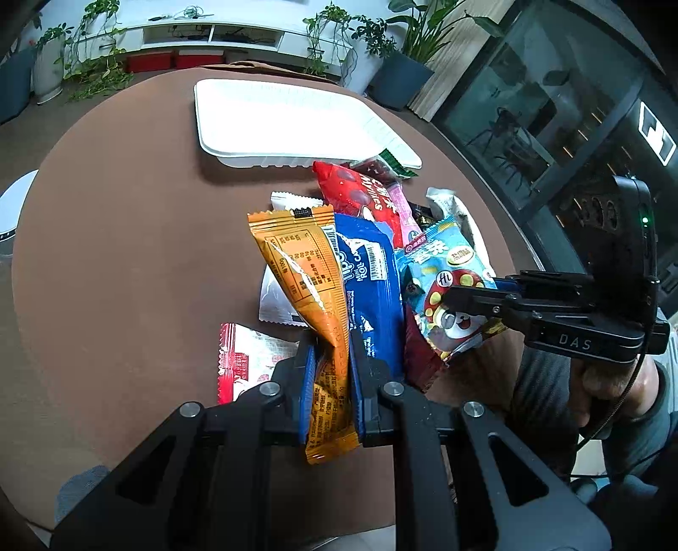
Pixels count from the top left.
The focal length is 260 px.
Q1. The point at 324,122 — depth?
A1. Approximately 38.1 centimeters

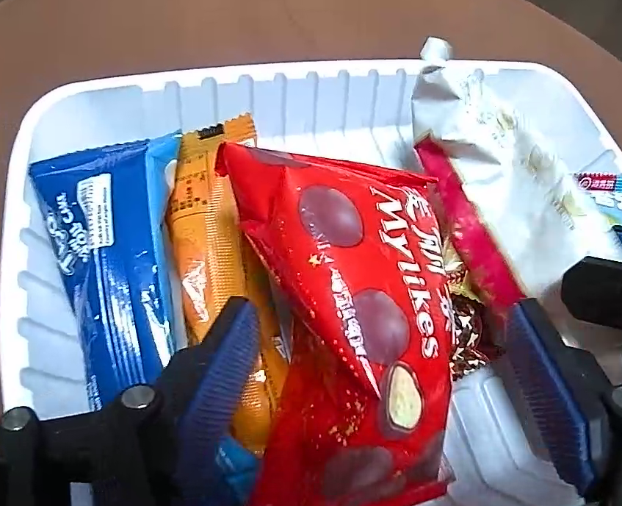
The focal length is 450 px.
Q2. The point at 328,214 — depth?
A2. Approximately 11.1 centimeters

